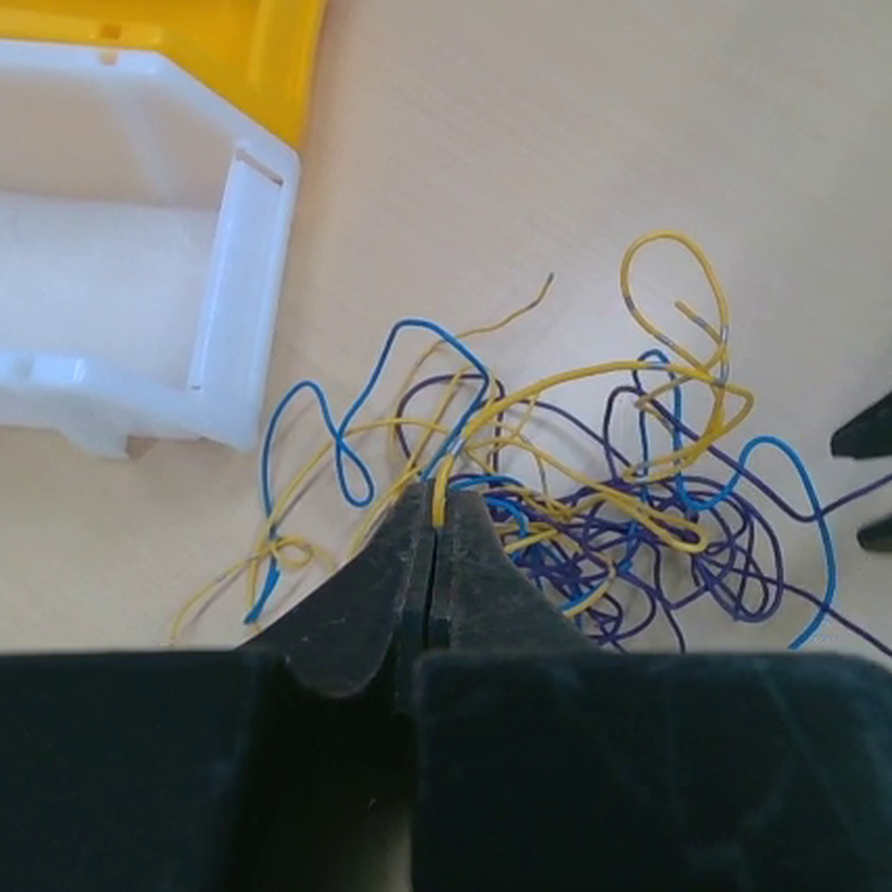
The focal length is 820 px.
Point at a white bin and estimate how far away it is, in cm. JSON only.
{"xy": [74, 243], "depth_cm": 33.0}
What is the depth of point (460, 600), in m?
0.090
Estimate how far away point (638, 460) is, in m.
0.317
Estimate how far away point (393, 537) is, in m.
0.113
